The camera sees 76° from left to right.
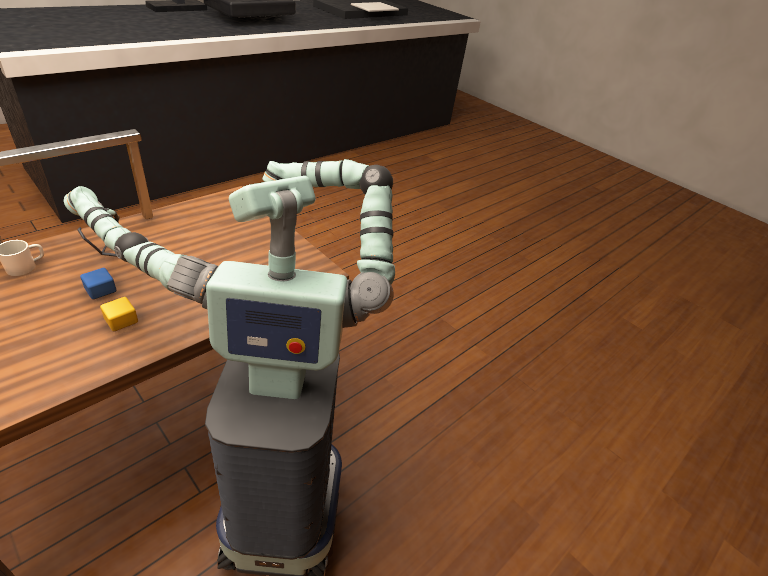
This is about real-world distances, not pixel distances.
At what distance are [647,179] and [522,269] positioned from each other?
2.446m

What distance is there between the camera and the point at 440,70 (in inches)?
192.51

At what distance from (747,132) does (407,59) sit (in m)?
3.117

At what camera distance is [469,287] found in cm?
322.9

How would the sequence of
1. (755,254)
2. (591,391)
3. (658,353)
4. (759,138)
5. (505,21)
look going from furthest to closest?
(505,21) → (759,138) → (755,254) → (658,353) → (591,391)

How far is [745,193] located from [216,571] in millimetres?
5196

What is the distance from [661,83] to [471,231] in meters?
2.697

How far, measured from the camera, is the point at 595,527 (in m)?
2.065

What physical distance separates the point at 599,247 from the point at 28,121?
3915mm

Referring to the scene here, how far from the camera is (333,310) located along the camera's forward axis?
116.2 centimetres

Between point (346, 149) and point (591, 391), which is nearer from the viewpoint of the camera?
point (591, 391)

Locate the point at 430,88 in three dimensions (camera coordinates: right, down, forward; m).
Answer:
(0.470, -2.017, 4.934)

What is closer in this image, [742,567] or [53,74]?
[742,567]

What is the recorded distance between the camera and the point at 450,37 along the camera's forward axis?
473.3 cm

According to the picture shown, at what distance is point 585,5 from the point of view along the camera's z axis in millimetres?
4963

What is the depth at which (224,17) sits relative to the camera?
12.074 ft

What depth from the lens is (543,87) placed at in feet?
18.381

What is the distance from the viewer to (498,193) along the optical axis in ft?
14.161

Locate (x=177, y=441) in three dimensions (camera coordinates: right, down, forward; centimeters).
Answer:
(-90.5, 67.3, 213.9)

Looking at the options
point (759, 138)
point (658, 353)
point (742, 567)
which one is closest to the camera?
point (742, 567)

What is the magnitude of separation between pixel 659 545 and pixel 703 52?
4.317 meters

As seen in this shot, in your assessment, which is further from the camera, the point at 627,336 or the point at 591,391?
the point at 627,336

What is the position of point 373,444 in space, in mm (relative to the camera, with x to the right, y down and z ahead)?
(-48, 719, 2243)
